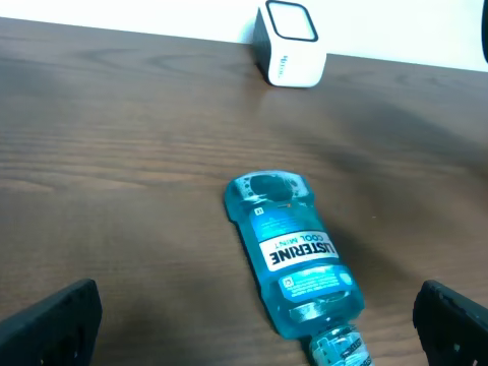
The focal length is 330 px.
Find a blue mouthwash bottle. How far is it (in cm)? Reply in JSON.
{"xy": [310, 294], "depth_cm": 21.1}
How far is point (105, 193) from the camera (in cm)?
28.2
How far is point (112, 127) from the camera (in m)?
0.346
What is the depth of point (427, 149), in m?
0.453
